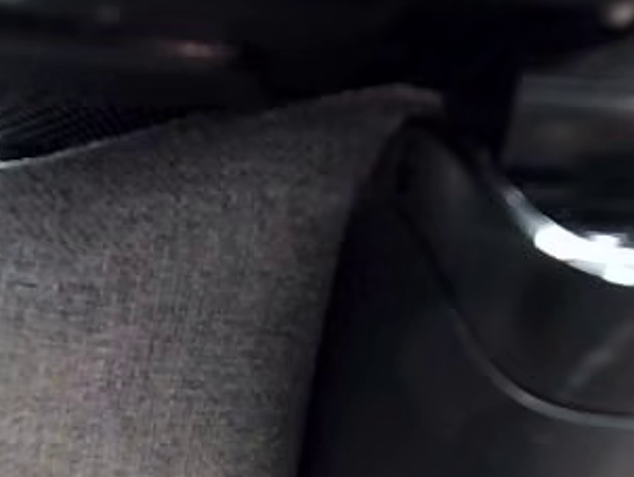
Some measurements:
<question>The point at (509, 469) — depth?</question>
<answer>It's 2.1 in away.</answer>
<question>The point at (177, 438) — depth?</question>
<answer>It's 2.5 in away.</answer>
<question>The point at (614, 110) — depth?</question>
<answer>It's 2.1 in away.</answer>
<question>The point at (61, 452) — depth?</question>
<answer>It's 2.4 in away.</answer>
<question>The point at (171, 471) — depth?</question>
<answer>It's 2.5 in away.</answer>
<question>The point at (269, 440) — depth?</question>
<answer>It's 2.6 in away.</answer>
